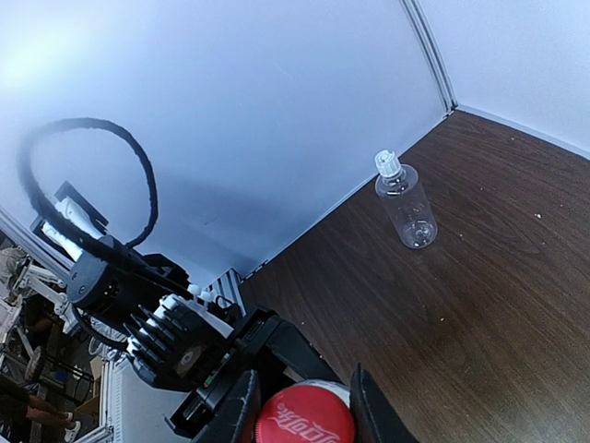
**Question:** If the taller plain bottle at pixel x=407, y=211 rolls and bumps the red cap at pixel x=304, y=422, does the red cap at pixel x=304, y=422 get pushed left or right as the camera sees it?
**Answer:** left

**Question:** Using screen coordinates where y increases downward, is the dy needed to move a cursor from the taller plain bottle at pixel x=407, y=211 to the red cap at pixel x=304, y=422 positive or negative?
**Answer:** positive

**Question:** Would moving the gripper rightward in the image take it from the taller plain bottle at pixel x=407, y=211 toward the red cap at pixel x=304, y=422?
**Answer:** no

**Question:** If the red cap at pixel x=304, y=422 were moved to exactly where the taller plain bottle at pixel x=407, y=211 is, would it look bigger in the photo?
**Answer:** no

